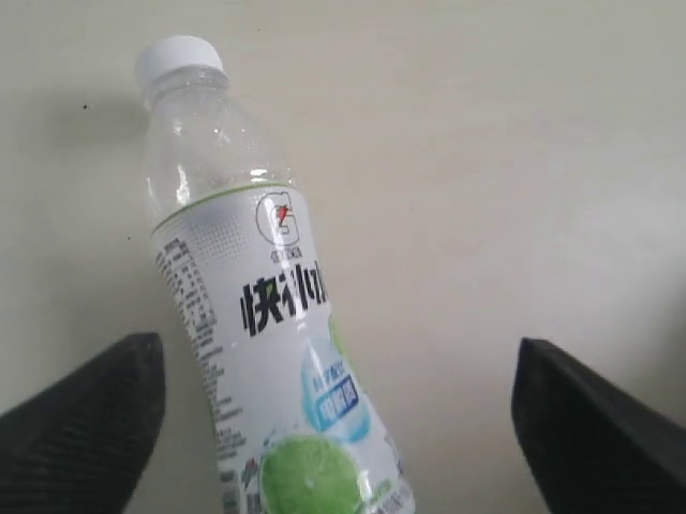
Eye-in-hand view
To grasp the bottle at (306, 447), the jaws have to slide left.
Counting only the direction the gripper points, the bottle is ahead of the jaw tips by 4 centimeters.
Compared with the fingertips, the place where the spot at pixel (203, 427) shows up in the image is lower.
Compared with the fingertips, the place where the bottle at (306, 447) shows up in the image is lower.
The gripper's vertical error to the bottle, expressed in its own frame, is 6 centimeters down.
